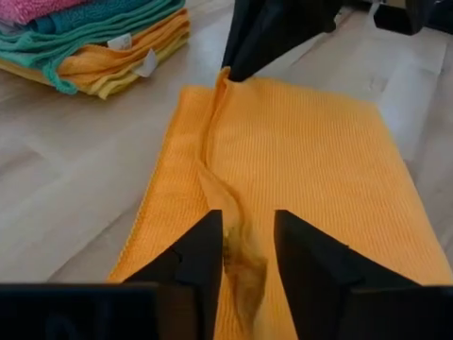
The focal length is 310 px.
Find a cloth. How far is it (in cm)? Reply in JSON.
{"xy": [299, 155], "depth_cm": 21.9}
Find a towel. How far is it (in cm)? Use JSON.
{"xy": [58, 23], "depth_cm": 21.6}
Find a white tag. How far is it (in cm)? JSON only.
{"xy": [145, 69], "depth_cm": 25.2}
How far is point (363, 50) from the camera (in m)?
0.376
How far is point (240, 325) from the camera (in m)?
0.135
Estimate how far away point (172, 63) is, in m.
0.294
